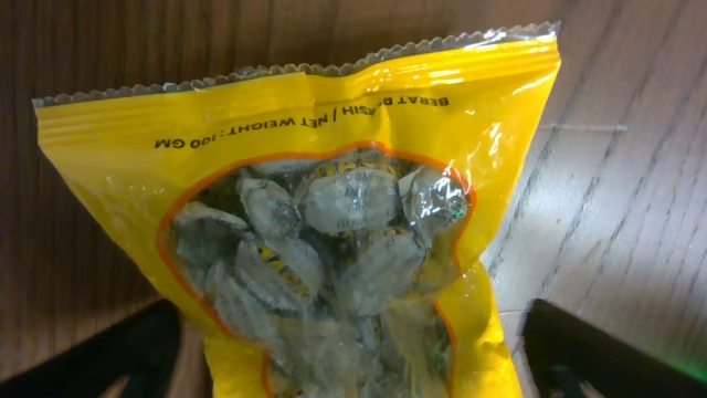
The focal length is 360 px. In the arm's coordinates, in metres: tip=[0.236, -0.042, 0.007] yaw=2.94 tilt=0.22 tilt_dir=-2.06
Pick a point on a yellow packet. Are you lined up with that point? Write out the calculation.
Yellow packet: pixel (295, 188)
Spot straight below the gripper: (349, 329)
Offset right in the picture: about -0.012 m
Offset up in the picture: about 0.039 m
Picture right, in the arm's axes = (cos(yaw), sin(yaw)) = (cos(2.94), sin(2.94)) = (-0.980, 0.200)
Picture up, in the arm's axes = (-sin(yaw), cos(yaw)) = (-0.200, -0.980)
Move = offset right * picture right + offset up * picture up = -0.012 * (-0.980, 0.200) + 0.039 * (-0.200, -0.980) = (0.004, -0.041) m
New position = tip + move = (0.236, -0.042) + (0.004, -0.041) = (0.240, -0.083) m
Distance to move = sqrt(0.004^2 + (-0.041)^2) = 0.041 m
Lined up (within 0.02 m)? 0.041 >= 0.02, so no
